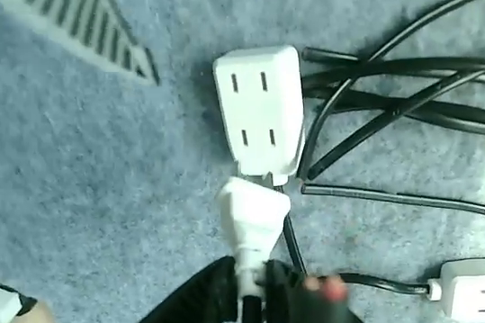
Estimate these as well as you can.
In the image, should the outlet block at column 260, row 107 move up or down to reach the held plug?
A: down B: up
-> A
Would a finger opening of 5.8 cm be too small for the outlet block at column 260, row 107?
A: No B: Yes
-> A
